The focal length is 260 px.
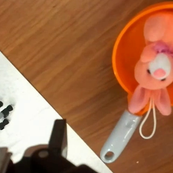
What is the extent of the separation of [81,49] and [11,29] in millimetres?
71

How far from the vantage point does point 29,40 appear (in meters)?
0.26

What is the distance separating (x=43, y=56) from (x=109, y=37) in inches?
2.77

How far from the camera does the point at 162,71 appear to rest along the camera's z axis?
196 mm

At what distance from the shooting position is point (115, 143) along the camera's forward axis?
0.26m

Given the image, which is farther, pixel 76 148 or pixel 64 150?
pixel 76 148

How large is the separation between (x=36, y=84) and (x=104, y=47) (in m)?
0.08

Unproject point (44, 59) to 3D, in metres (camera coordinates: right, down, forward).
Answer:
(-0.042, -0.027, 0.264)

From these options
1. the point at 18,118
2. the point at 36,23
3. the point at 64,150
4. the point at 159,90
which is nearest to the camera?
the point at 64,150

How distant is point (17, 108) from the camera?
1.16 metres

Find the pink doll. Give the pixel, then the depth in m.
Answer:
[163, 57], 0.197 m

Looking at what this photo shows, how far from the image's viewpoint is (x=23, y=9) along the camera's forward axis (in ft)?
0.80

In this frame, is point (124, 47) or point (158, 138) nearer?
point (124, 47)

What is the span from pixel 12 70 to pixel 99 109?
875mm

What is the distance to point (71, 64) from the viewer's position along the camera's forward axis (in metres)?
0.26

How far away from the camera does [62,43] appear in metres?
0.25

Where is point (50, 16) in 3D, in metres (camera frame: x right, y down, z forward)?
(-0.034, -0.065, 0.244)

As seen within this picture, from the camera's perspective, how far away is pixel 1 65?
3.550ft
